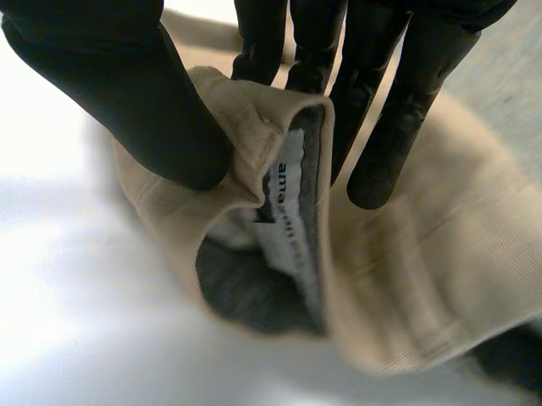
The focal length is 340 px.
Prompt: Tell me how far into the scene the spot at pixel <511, 19> sits, measured from the camera. [cm]
Response: The z-distance from the camera to the spot at pixel <511, 19> is 64.8 centimetres.

Prompt: How far does the spot at pixel <517, 20> lie from the point of view of this shot? [cm]
Response: Along the camera's viewing axis, the spot at pixel <517, 20> is 63.8 centimetres out.

Prompt: From the camera, how far is the spot at pixel <511, 30>? [cm]
Response: The depth of the spot at pixel <511, 30> is 64.7 centimetres.

Prompt: distance camera the spot at pixel <526, 106>
[cm]
Response: From the look of it, the spot at pixel <526, 106> is 62.5 centimetres from the camera.

Prompt: The spot at pixel <483, 117> — depth? [cm]
Response: The spot at pixel <483, 117> has a depth from the camera of 68.5 centimetres.

Prompt: Depth reading at the spot at pixel <541, 109>? [cm]
Response: The distance between the lens and the spot at pixel <541, 109> is 60.7 centimetres.

Prompt: dist the spot at pixel <541, 109> to the spot at pixel <518, 83>? [cm]
Response: The straight-line distance between the spot at pixel <541, 109> and the spot at pixel <518, 83> is 6.8 centimetres.

Prompt: How far from the spot at pixel <483, 117> is the spot at pixel <526, 106>? [cm]
Response: The real-world distance between the spot at pixel <526, 106> and the spot at pixel <483, 117> is approximately 7.4 centimetres.

